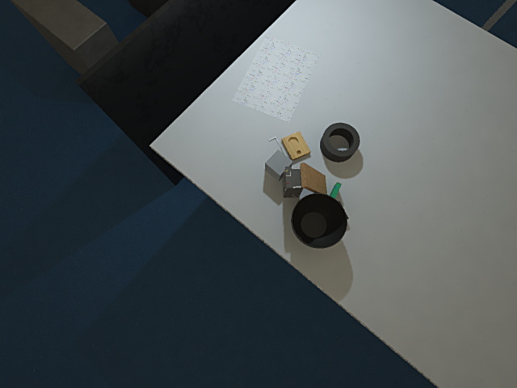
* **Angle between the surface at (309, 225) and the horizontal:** 0°
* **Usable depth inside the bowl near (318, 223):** 8.0 cm
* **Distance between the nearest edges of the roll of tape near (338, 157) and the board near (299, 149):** 3.6 cm
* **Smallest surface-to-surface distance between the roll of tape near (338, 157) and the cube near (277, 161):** 11.5 cm
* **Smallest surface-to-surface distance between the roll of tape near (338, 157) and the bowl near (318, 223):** 14.2 cm
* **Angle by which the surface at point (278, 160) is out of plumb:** 90°
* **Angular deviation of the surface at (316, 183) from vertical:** 35°
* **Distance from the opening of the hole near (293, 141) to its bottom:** 0.6 cm
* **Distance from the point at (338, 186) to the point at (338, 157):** 9.4 cm
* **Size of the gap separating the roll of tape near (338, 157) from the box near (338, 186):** 8.0 cm
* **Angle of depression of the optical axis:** 75°
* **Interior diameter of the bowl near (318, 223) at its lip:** 14.8 cm
